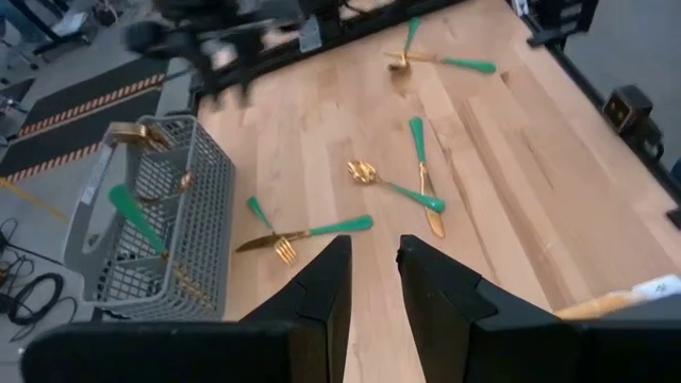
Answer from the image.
Would you say the teal handle at (121, 200) is less than 200 mm from the gripper's fingertips?
A. Yes
B. No
Answer:
B
